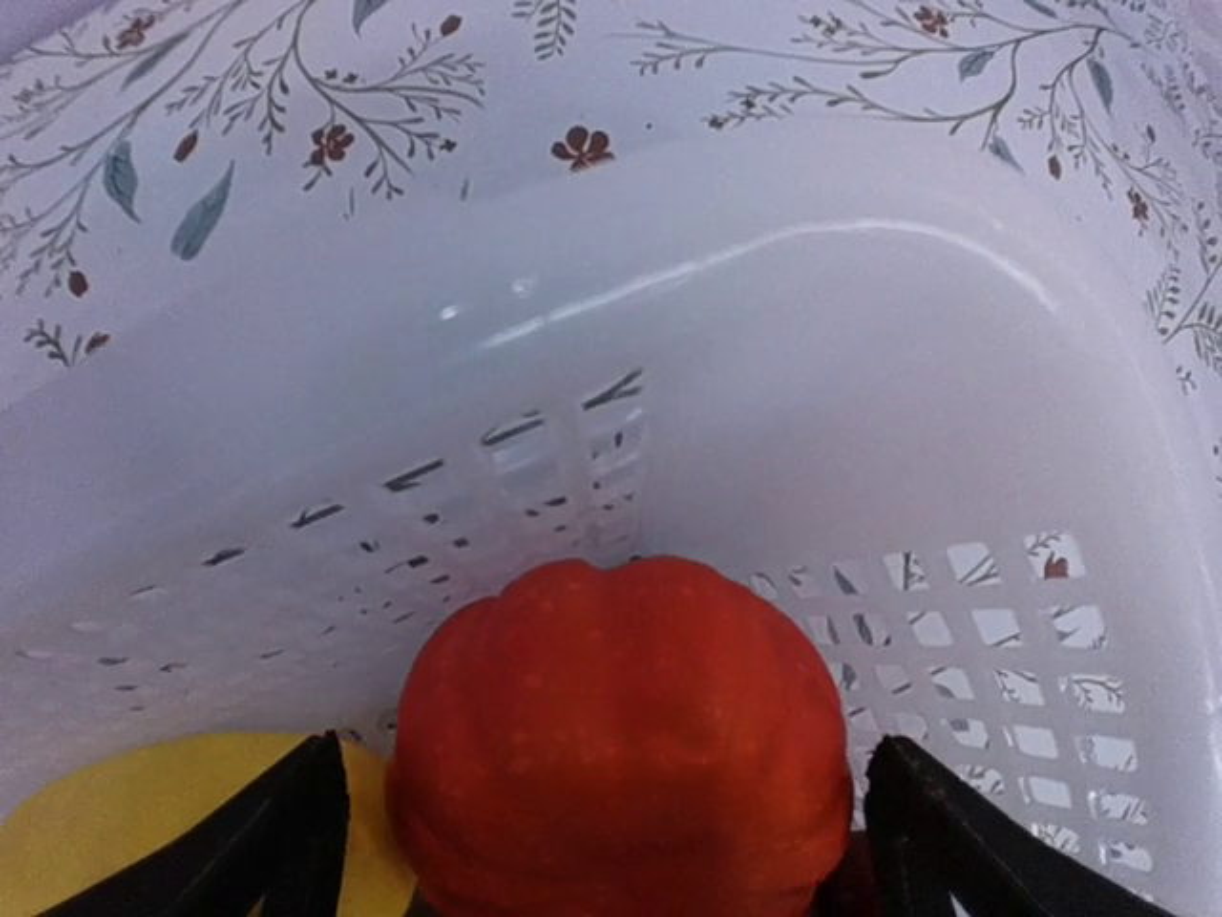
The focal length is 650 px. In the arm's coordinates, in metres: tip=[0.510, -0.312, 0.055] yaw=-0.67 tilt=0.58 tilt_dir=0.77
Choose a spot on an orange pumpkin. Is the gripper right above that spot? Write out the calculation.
Orange pumpkin: pixel (621, 746)
Spot straight below the gripper: (607, 779)
Error right in the image ~ 0.000 m
Error up in the image ~ 0.013 m
Image right, in the arm's axes = (cos(yaw), sin(yaw)) = (cos(-0.67), sin(-0.67)) = (0.784, -0.621)
Image up, in the arm's axes = (-sin(yaw), cos(yaw)) = (0.621, 0.784)
Move = error right * image right + error up * image up = 0.000 * (0.784, -0.621) + 0.013 * (0.621, 0.784) = (0.008, 0.010) m
New position = tip + move = (0.510, -0.312) + (0.008, 0.010) = (0.518, -0.302) m
Distance to move = sqrt(0.008**2 + 0.010**2) = 0.013 m
Lined up (within 0.02 m)? 0.013 < 0.02, so yes
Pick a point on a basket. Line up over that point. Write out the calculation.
Basket: pixel (825, 367)
Spot straight below the gripper: (607, 779)
Error right in the image ~ 0.061 m
Error up in the image ~ 0.081 m
Image right, in the arm's axes = (cos(yaw), sin(yaw)) = (cos(-0.67), sin(-0.67)) = (0.784, -0.621)
Image up, in the arm's axes = (-sin(yaw), cos(yaw)) = (0.621, 0.784)
Move = error right * image right + error up * image up = 0.061 * (0.784, -0.621) + 0.081 * (0.621, 0.784) = (0.098, 0.026) m
New position = tip + move = (0.510, -0.312) + (0.098, 0.026) = (0.608, -0.286) m
Distance to move = sqrt(0.098**2 + 0.026**2) = 0.101 m
Lined up before the move (within 0.02 m)? 0.101 >= 0.02, so no
